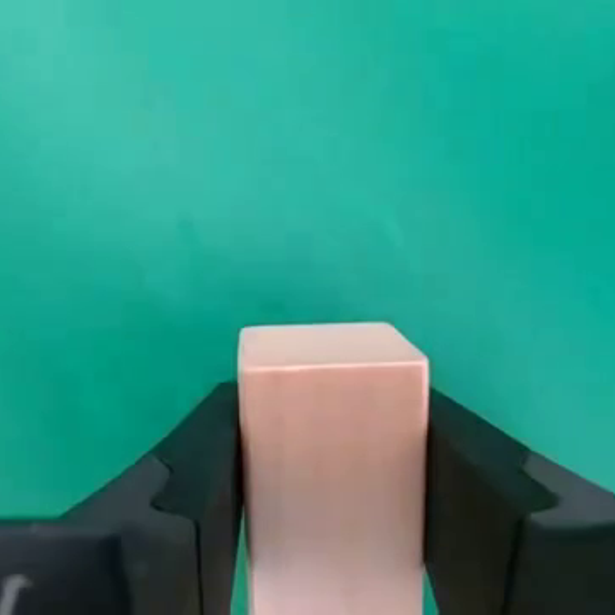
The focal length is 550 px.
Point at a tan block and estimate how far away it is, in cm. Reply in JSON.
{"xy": [333, 426], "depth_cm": 8.0}
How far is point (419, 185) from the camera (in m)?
0.125
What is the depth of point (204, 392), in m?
0.124
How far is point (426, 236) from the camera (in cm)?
12.5
